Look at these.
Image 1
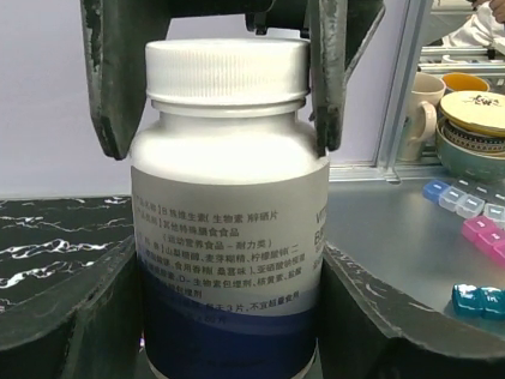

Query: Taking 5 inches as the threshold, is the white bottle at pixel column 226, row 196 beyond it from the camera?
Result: No.
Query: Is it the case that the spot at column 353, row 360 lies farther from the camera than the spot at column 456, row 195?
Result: No.
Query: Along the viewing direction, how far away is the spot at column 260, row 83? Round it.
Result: I'd say 4 inches.
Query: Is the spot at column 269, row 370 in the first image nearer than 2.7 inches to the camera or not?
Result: No.
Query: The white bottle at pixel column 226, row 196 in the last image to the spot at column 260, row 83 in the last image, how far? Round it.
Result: I get 1 inch.
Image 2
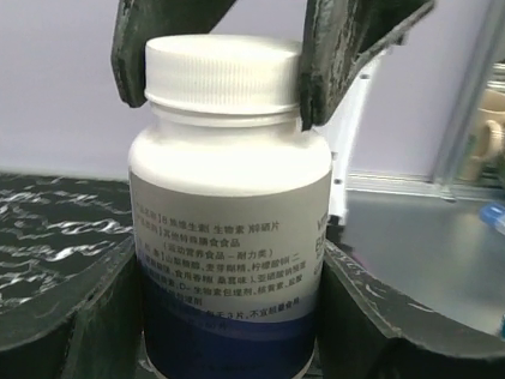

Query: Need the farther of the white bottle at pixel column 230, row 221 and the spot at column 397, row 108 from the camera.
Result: The spot at column 397, row 108 is more distant.
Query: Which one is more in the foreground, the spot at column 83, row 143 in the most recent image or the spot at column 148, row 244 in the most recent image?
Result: The spot at column 148, row 244 in the most recent image is in front.
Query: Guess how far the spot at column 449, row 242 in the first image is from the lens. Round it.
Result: About 27 inches from the camera.
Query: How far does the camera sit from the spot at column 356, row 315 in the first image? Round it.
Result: Roughly 4 inches.
